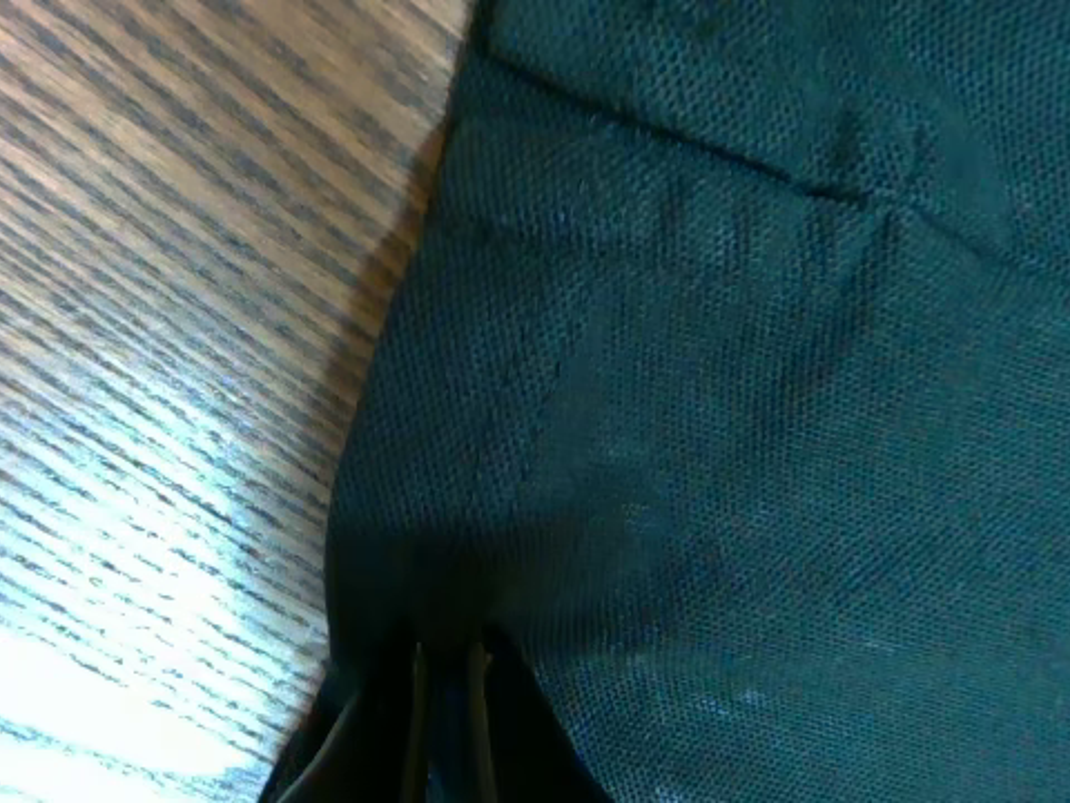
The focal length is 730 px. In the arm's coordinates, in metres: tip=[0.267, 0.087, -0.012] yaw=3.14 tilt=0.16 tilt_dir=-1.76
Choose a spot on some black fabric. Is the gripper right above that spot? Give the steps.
Black fabric: pixel (750, 456)
Where the gripper would land: (439, 641)
Gap right in the picture ≈ 0.040 m
Gap up in the picture ≈ 0.027 m
Picture right, in the arm's axes = (cos(yaw), sin(yaw)) = (cos(3.14), sin(3.14)) = (-1.000, 0.002)
Picture up, in the arm's axes = (-sin(yaw), cos(yaw)) = (-0.002, -1.000)
Move = gap right · picture right + gap up · picture up = 0.040 · (-1.000, 0.002) + 0.027 · (-0.002, -1.000) = (-0.040, -0.027) m
Goal = tip + move = (0.267, 0.087) + (-0.040, -0.027) = (0.227, 0.060) m
Distance to move = √((-0.040)² + (-0.027)²) = 0.048 m
Lined up (within 0.02 m)? 0.048 ≥ 0.02, so no
